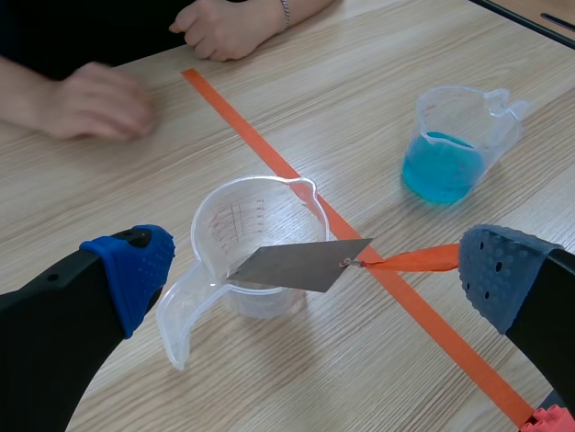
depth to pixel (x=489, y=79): 51.8 cm
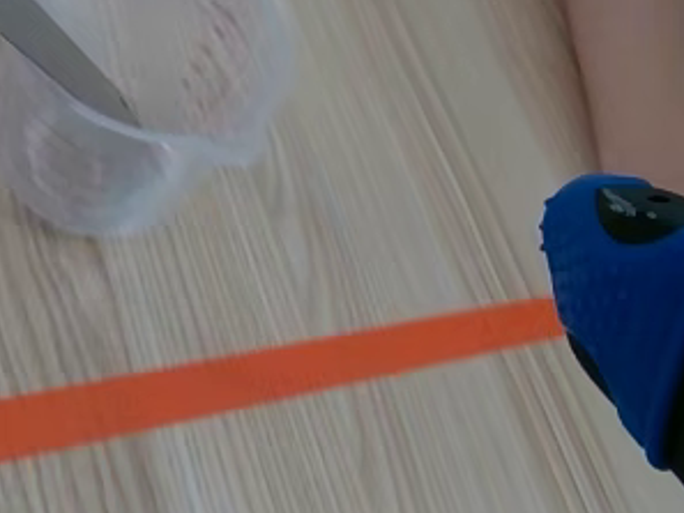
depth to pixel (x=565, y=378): 40.8 cm
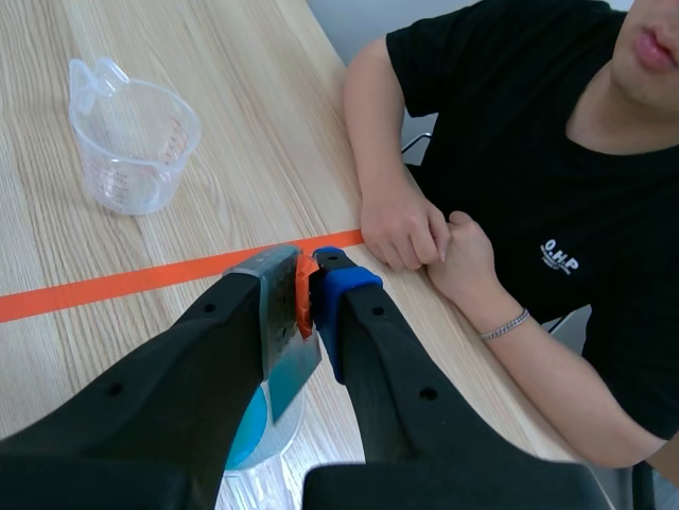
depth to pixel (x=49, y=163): 35.9 cm
